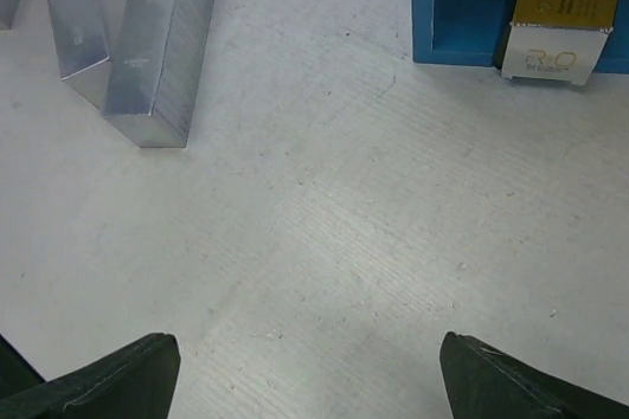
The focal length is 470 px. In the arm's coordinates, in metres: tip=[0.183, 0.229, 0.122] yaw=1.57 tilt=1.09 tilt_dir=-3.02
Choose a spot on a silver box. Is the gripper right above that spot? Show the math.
Silver box: pixel (164, 33)
Going straight down, the gripper lands at: (353, 356)
Gap right in the picture ≈ -0.112 m
Gap up in the picture ≈ 0.202 m
Picture right, in the arm's axes = (cos(yaw), sin(yaw)) = (cos(1.57), sin(1.57)) = (0.001, 1.000)
Picture up, in the arm's axes = (-sin(yaw), cos(yaw)) = (-1.000, 0.001)
Move = gap right * picture right + gap up * picture up = -0.112 * (0.001, 1.000) + 0.202 * (-1.000, 0.001) = (-0.202, -0.112) m
New position = tip + move = (0.183, 0.229) + (-0.202, -0.112) = (-0.019, 0.117) m
Distance to move = sqrt((-0.202)^2 + (-0.112)^2) = 0.231 m
Lined up (within 0.02 m)? 0.231 >= 0.02, so no
